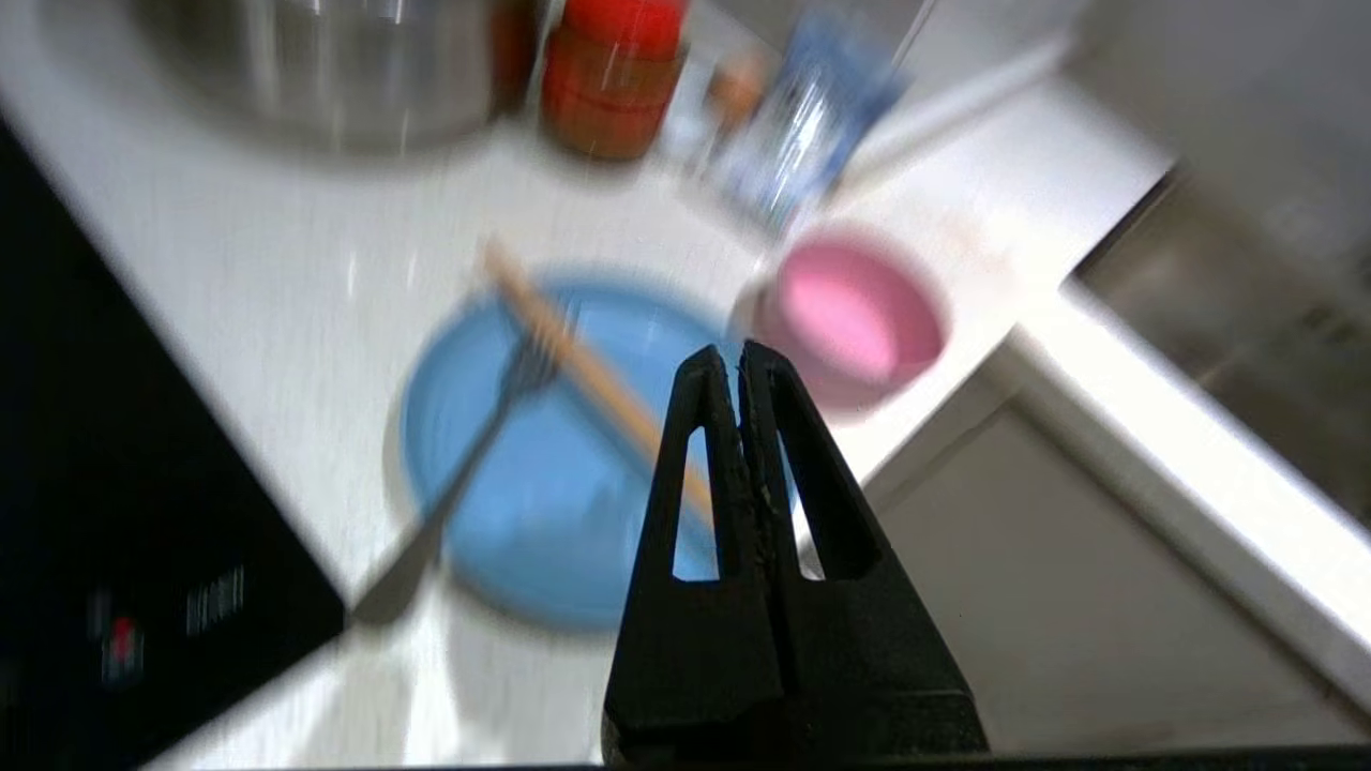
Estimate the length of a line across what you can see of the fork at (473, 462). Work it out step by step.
Physical size ≈ 16.2 cm
Edge pixels: (371, 627), (545, 348)
Apparent size = √((545 - 371)² + (627 - 348)²) = 329 px
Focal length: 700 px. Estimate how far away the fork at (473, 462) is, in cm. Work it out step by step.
Distance from the camera = focal length × physical size / apparent size = 700 × 16.2 / 329 = 34.5 cm
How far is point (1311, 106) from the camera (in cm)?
75.2
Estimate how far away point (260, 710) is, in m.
0.266
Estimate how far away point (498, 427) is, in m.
0.353
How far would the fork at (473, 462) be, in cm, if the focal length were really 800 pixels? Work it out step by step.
Distance from the camera = focal length × physical size / apparent size = 800 × 16.2 / 329 = 39.4 cm
